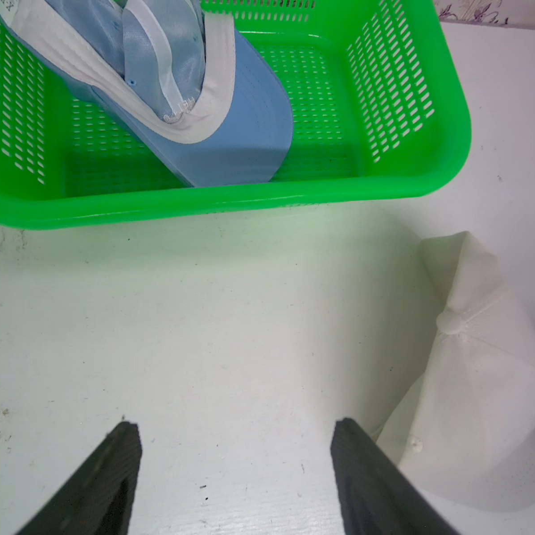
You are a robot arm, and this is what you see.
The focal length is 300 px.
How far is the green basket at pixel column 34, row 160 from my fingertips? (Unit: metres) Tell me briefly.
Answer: approx 0.264 meters
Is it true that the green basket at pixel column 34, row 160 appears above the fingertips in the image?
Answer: Yes.
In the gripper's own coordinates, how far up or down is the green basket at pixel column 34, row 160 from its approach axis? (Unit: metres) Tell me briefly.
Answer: Shift 0.047 meters up.
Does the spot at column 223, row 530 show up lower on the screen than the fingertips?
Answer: Yes.
